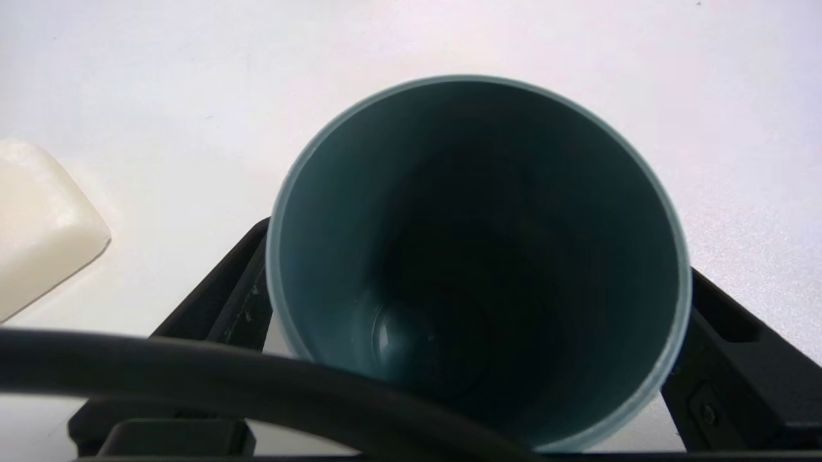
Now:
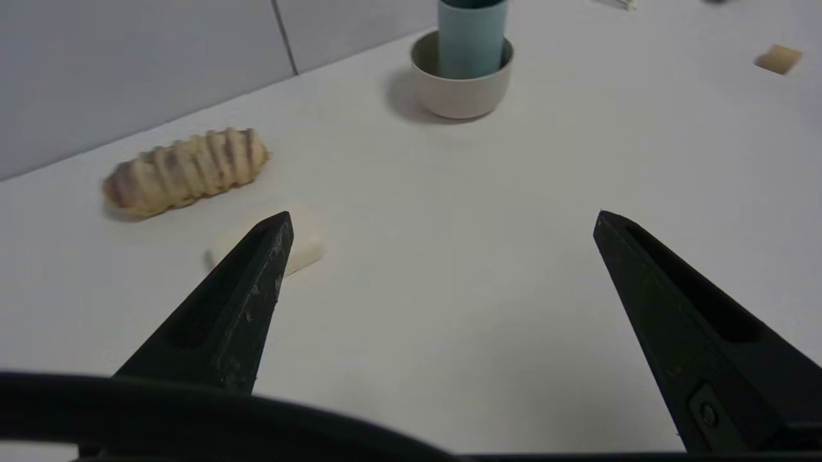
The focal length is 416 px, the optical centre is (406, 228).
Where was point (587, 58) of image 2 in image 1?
out of view
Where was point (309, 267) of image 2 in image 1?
[76, 284]
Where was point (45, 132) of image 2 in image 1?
out of view
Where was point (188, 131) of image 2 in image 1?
out of view
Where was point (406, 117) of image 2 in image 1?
out of view
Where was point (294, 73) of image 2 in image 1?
out of view
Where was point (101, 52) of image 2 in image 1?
out of view
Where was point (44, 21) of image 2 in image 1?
out of view
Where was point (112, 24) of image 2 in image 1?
out of view
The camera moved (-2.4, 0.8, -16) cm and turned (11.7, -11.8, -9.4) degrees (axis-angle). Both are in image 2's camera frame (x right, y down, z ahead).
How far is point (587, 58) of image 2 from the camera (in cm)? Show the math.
In image 1: out of view, so can't triangulate
Depth by eye ≈ 50.5 cm
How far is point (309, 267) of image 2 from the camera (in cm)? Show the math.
In image 1: (76, 284)
Lens distortion: small
Corrected for the turn = (76, 284) rotated by (-11.7, 11.8, 9.4) degrees = (179, 317)
Disparity in x = 179 - 309 = -130 px
Pixels from centre = 179 - 406 = -227 px
Depth = (focal length × move right - pixels from centre × move ahead) / disparity = (416 × (-2.4) - (-227) × (-16)) / (-130) = (-998.4 - 3632) / (-130) = -4630.4 / (-130) = 35.6 cm
